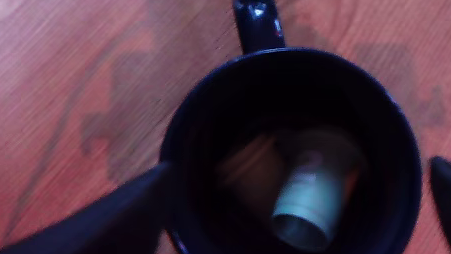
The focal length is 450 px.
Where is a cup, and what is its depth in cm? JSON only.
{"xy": [278, 88], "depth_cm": 18.3}
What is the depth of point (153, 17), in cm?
25.4
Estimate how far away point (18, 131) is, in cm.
23.8
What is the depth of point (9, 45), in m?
0.25
